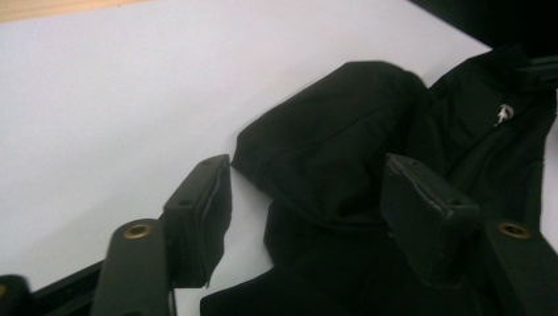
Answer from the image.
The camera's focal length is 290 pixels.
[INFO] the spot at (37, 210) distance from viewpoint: 15.0 centimeters
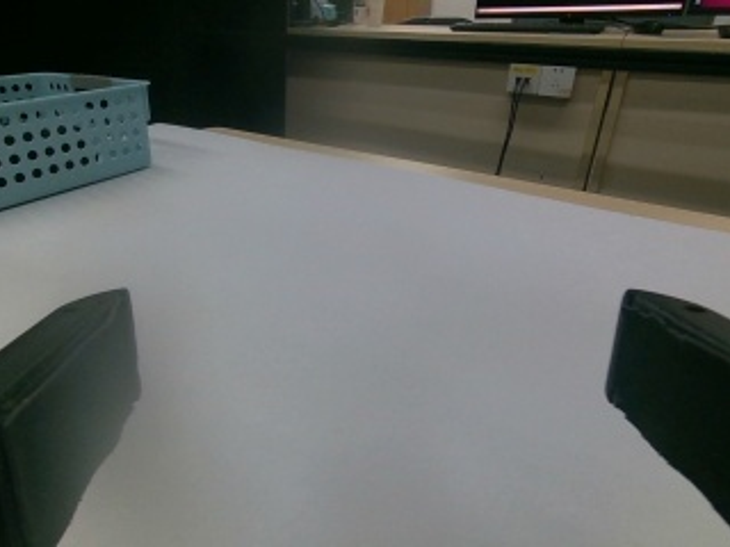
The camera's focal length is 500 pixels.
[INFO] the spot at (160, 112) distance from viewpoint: 102.4 centimeters
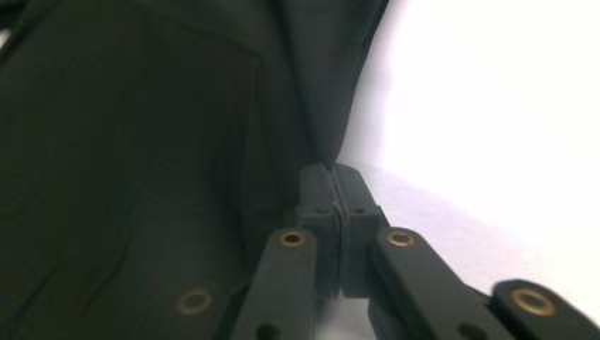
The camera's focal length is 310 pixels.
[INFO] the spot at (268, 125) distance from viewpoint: 16.7 centimeters
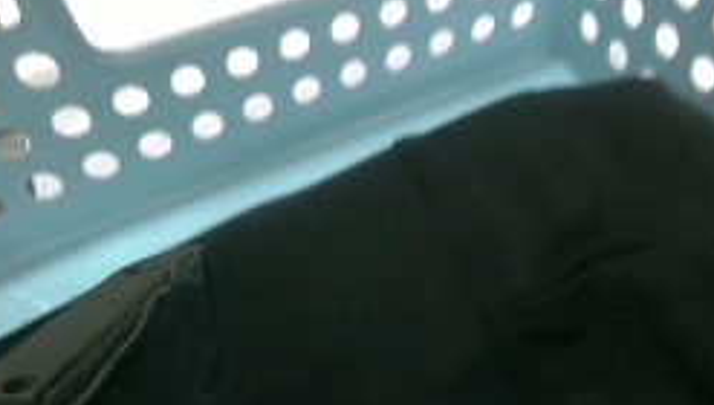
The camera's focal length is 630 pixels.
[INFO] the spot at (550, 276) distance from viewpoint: 16.1 centimeters
